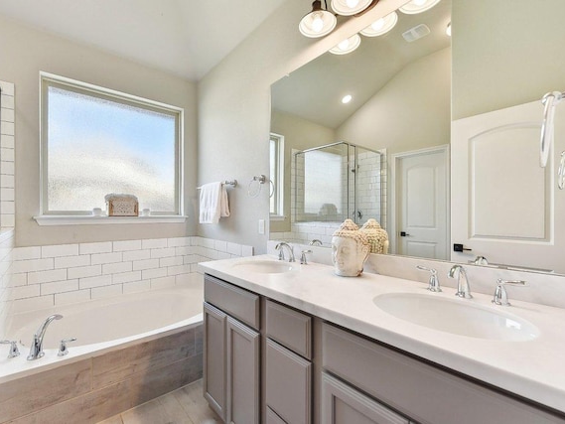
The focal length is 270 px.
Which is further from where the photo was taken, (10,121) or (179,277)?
(179,277)

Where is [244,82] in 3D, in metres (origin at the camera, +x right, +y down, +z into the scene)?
(-0.33, -1.11, 2.30)

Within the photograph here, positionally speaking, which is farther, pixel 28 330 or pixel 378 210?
pixel 28 330

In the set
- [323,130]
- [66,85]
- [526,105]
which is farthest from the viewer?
[66,85]

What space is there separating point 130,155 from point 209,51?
4.10ft

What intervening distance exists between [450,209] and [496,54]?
608 mm

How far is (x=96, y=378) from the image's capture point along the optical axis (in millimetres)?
1546

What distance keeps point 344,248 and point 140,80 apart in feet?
8.30

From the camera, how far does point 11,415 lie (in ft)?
4.31

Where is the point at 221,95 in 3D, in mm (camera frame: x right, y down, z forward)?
(-582, -1110, 2565)

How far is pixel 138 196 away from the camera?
8.68ft

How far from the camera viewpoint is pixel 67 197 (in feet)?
7.39

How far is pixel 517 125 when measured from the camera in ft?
3.29

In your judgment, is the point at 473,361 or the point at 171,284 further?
the point at 171,284

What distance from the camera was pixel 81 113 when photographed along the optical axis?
2320 millimetres

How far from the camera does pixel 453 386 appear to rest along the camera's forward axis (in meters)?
0.63

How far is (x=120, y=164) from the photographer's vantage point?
2529 mm

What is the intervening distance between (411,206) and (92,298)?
2596mm

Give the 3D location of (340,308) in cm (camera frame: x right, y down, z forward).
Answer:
(19, 32, 89)

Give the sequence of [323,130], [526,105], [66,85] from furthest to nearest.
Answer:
[66,85] → [323,130] → [526,105]

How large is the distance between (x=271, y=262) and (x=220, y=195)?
926 mm

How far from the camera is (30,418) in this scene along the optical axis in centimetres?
136

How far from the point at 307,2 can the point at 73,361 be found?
260 centimetres
